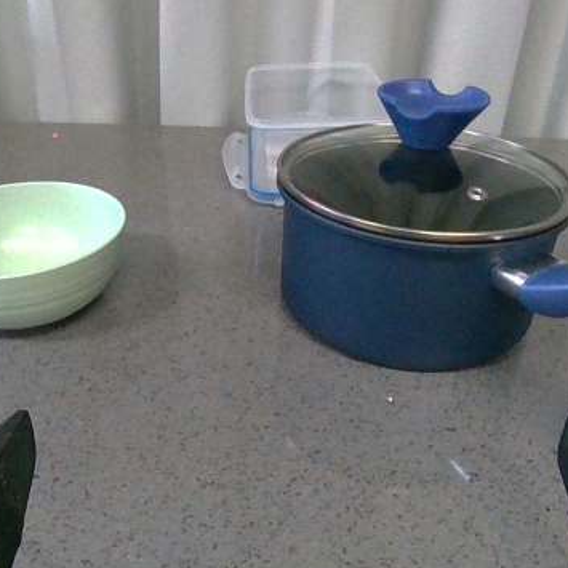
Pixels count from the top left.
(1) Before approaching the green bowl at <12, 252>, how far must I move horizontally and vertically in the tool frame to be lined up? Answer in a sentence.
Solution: Move the gripper 159 mm to the left and 127 mm down.
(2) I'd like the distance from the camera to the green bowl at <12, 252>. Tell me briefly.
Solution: It's roughly 433 mm from the lens.
